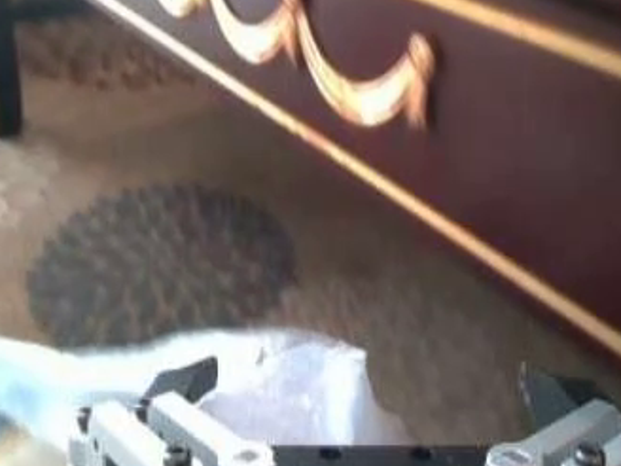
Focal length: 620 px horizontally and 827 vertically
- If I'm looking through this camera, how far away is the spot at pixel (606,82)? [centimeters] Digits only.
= 25.5
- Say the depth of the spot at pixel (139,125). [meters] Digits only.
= 1.201
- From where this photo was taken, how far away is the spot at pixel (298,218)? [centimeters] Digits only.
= 99.5
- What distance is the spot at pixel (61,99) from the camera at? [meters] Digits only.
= 1.260
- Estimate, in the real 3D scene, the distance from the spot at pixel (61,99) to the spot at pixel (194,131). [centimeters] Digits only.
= 29.4
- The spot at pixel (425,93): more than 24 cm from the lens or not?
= yes
